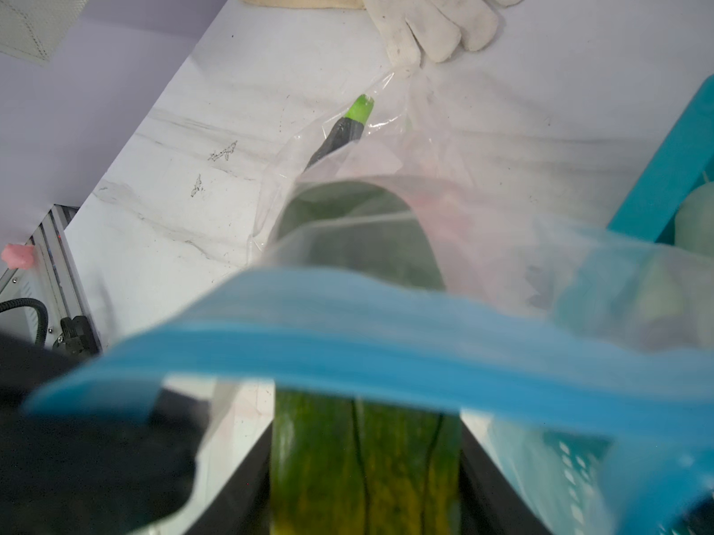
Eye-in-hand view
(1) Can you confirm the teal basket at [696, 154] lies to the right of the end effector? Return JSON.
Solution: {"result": true}
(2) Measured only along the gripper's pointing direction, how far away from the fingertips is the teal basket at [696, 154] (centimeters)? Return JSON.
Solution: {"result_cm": 6.4}
